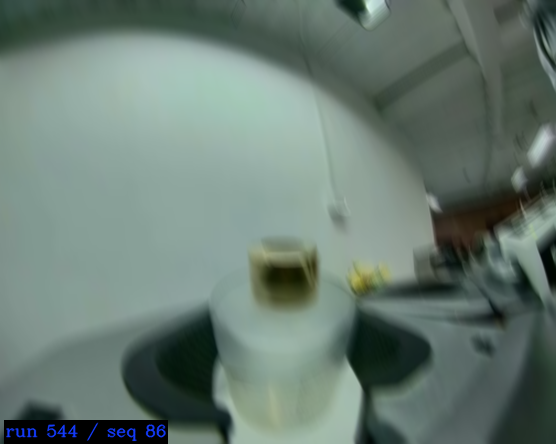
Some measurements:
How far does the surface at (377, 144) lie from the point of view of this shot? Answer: 968 mm
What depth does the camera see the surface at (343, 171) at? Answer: 698 mm
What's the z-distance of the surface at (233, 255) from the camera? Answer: 400 mm
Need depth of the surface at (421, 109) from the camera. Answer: 965 mm
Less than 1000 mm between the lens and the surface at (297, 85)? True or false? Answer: True
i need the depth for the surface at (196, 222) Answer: 371 mm
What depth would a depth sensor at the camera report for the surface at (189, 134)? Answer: 391 mm
